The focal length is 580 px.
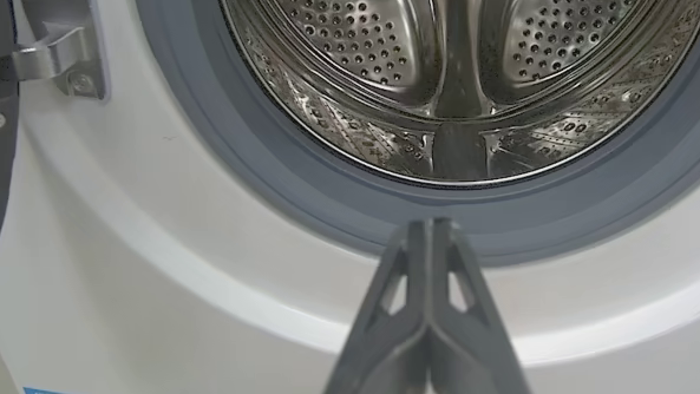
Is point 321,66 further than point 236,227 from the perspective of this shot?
Yes

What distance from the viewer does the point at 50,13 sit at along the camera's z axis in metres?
0.33

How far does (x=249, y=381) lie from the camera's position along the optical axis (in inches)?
17.82

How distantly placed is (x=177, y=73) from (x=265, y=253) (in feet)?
0.43

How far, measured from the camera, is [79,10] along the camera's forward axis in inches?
12.68

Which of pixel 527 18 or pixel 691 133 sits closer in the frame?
pixel 691 133

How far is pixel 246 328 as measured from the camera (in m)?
0.42

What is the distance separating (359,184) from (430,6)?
13.13 inches

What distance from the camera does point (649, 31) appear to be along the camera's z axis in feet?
2.02

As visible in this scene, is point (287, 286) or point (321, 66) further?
point (321, 66)

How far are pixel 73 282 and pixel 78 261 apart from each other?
2.1cm

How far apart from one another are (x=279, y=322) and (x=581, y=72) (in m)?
0.48

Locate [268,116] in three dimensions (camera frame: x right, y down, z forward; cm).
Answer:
(-5.4, -5.4, 40.4)

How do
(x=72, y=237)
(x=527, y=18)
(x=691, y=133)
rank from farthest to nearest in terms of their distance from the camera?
(x=527, y=18) → (x=72, y=237) → (x=691, y=133)

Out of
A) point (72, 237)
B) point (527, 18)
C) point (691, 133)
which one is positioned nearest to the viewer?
point (691, 133)

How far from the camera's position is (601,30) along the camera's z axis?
651mm

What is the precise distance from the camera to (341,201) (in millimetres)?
378

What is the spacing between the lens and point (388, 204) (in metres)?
0.40

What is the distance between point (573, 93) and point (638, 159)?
358mm

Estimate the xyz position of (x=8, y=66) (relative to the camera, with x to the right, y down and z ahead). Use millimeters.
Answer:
(-160, -62, 299)

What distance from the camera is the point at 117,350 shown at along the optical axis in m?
0.45

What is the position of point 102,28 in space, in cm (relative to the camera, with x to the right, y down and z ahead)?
(-13.0, -8.9, 33.1)

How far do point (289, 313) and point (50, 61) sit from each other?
21.5cm
